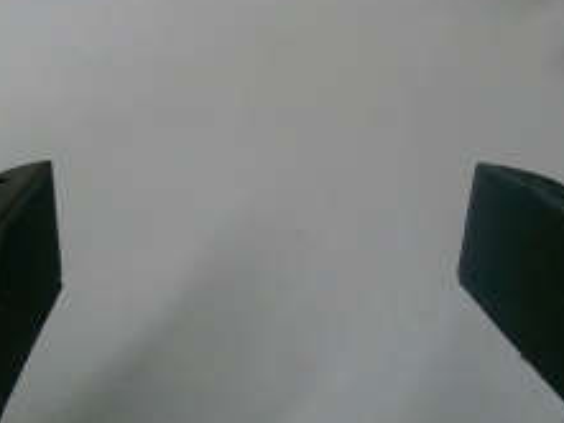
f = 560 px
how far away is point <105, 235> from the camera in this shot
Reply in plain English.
Close to 6.2 in.
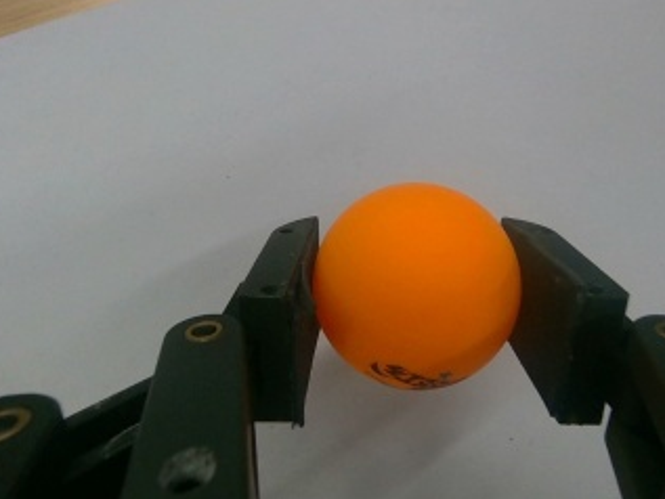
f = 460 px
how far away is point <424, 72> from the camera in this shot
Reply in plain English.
Close to 7.5 in.
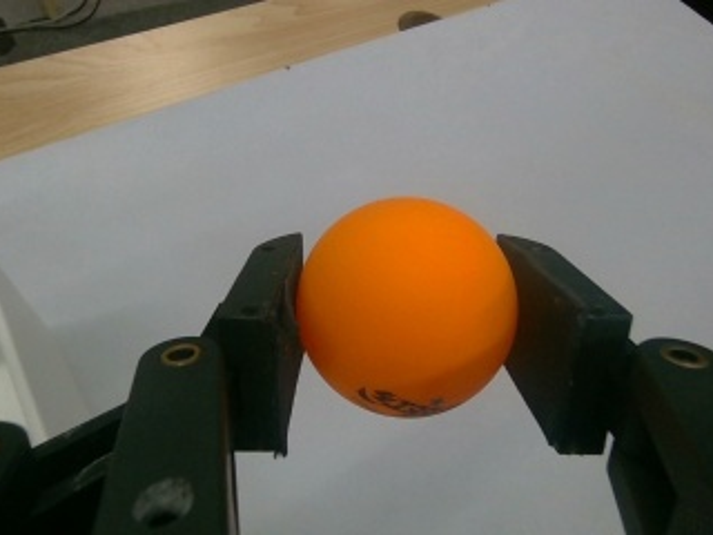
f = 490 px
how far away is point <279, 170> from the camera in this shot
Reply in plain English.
Close to 11.6 in.
